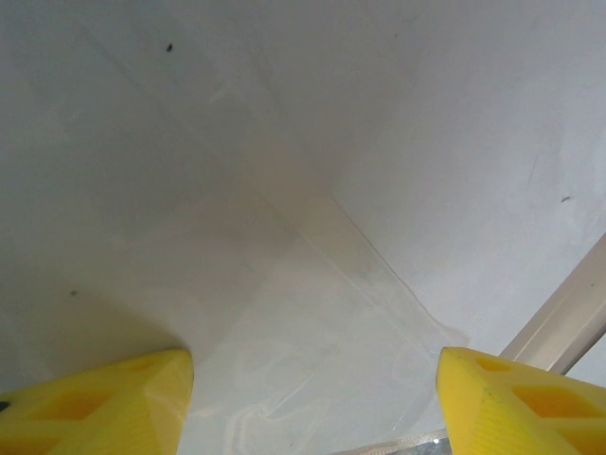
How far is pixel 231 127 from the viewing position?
67 millimetres

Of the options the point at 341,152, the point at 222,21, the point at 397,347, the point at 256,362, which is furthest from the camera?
the point at 397,347

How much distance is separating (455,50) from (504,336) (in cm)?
12.1

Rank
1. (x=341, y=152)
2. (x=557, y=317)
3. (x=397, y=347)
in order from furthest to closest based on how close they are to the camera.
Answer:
(x=557, y=317) → (x=397, y=347) → (x=341, y=152)

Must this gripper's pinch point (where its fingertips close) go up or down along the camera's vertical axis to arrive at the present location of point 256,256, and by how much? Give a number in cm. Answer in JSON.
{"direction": "up", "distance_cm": 2.9}

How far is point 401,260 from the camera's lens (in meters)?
0.102

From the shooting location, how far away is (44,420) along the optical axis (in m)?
0.061

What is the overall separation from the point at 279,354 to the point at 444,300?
5.6cm

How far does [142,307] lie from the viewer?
0.080 meters

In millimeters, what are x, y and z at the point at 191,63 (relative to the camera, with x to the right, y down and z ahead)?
(-19, -26, 59)

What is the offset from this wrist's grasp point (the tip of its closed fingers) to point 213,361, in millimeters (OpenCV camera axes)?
(-26, 0, 4)

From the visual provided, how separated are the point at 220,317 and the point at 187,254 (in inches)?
0.82

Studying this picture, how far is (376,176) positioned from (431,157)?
1.4 cm

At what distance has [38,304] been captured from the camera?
7.1 centimetres

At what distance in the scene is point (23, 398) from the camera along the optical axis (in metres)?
0.065

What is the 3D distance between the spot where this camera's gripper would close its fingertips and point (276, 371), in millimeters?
20

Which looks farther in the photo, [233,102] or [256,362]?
[256,362]

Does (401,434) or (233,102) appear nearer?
(233,102)

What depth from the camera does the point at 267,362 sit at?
106mm

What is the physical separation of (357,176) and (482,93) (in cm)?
3.3

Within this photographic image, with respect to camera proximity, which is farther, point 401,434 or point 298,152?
point 401,434

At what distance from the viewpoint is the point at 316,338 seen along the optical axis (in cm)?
10.8

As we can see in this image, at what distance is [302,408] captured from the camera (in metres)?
0.125

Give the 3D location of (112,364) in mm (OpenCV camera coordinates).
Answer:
(-42, 29, 80)

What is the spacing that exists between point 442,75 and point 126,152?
0.063 m

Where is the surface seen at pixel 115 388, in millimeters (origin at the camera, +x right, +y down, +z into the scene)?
(-36, 30, 69)

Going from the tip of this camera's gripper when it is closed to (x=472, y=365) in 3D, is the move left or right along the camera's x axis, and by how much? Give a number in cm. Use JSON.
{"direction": "right", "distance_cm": 3.3}
